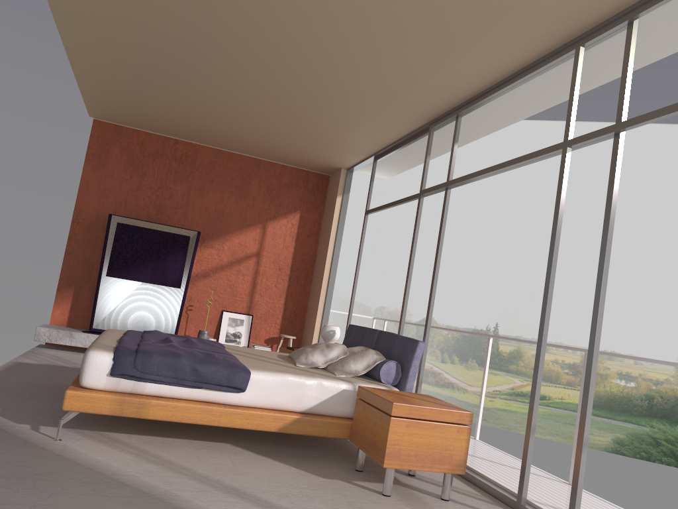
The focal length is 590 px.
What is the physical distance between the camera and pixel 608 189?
3.51 meters

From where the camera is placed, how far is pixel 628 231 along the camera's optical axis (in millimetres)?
22626

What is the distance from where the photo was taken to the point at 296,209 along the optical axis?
29.5ft

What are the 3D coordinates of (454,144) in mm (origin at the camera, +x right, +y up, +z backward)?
(1099, 1042, -5583)

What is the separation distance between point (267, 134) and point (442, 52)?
11.4 ft

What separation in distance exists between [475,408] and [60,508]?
22.7 metres

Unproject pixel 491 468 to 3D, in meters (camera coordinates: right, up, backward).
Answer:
(1.16, -1.63, -4.46)

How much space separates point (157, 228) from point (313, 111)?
9.74 ft

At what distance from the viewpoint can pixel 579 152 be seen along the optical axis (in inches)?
934

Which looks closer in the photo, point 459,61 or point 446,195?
point 459,61

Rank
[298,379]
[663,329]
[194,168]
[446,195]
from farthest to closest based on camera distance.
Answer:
[663,329] → [194,168] → [446,195] → [298,379]

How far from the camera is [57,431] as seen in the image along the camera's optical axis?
358cm

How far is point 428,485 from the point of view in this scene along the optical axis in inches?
156

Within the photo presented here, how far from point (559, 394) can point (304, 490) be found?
70.4 ft

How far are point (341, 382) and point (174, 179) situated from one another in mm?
5251

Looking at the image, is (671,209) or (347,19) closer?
(347,19)

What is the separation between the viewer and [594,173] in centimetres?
2339

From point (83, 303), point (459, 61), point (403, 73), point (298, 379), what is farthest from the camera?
point (83, 303)

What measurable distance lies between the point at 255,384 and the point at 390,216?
22.5 metres

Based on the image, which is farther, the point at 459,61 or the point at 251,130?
the point at 251,130

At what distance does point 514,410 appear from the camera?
2309 cm

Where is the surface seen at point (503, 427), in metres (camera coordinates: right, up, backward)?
(6.49, -6.83, -23.16)

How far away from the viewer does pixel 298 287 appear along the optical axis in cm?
894
